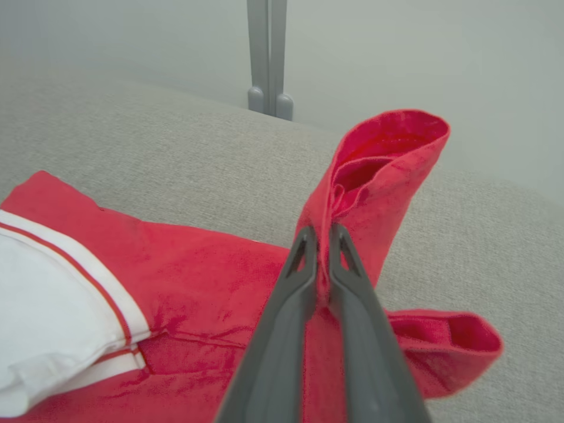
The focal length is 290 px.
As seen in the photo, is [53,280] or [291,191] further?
[291,191]

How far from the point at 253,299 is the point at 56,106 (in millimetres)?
361

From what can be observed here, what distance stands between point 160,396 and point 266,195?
0.18 meters

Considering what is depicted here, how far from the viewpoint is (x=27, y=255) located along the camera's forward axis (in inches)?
8.84

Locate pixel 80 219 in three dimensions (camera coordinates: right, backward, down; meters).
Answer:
(-0.158, -0.240, 0.006)

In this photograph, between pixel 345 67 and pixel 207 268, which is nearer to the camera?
pixel 207 268

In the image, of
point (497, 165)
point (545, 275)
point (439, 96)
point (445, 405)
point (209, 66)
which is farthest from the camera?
point (209, 66)

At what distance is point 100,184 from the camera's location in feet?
0.97

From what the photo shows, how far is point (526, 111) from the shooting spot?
0.51 m

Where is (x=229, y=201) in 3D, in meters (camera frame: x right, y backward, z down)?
(-0.051, -0.291, -0.009)

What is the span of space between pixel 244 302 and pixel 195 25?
0.64m

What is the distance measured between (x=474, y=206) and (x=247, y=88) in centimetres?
57.1

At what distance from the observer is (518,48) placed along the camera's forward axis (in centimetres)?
44.1

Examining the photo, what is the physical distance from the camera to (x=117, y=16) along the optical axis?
68.3cm

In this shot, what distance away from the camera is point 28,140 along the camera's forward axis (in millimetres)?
333

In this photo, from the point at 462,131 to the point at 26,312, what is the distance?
2.345ft

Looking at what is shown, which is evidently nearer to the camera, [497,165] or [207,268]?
[207,268]

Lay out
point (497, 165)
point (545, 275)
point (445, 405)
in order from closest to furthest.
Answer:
point (445, 405) → point (545, 275) → point (497, 165)

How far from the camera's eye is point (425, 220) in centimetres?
29.4

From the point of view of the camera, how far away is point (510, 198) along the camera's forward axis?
1.107 feet

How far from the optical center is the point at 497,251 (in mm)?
277

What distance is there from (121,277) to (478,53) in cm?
61.7

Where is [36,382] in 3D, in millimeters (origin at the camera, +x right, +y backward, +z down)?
(-141, -173, 98)
